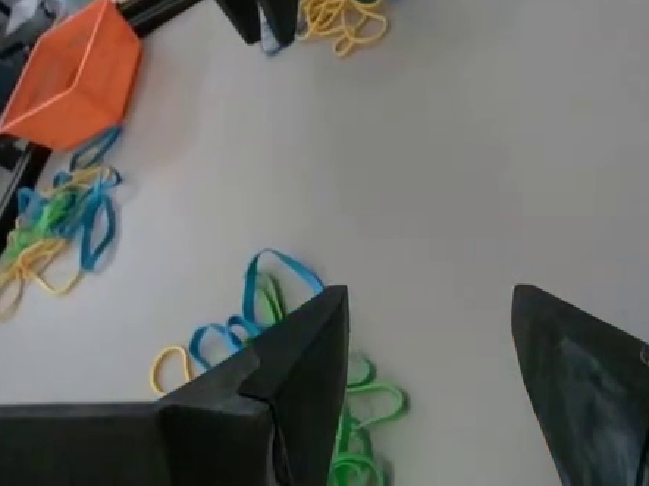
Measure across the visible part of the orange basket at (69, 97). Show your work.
Actual span ≈ 15.9 cm
Opposite edges: (48, 145), (113, 7)
Span in pixels = √((113 - 48)² + (145 - 7)²) = 153 px
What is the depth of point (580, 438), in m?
0.076
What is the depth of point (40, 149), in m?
0.508
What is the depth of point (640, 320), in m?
0.192
